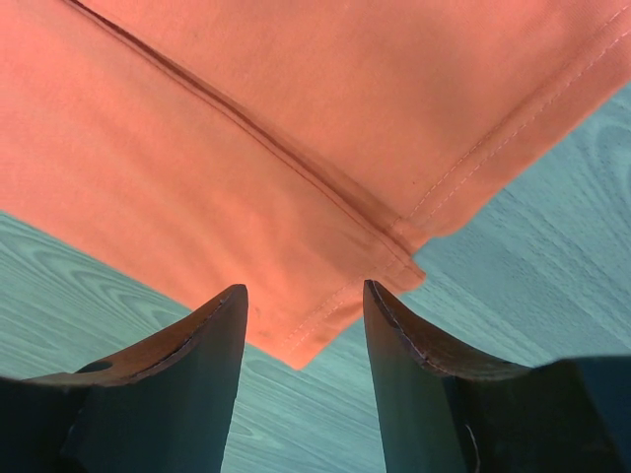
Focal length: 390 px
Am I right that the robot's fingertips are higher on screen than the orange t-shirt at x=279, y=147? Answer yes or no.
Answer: No.
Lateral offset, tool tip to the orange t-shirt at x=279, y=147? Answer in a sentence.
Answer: With respect to the gripper tips, the lateral displacement of the orange t-shirt at x=279, y=147 is 1 centimetre left.
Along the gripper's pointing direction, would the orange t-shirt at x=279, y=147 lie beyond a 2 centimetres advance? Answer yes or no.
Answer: yes
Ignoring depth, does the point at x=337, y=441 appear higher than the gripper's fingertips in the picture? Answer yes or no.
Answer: No.
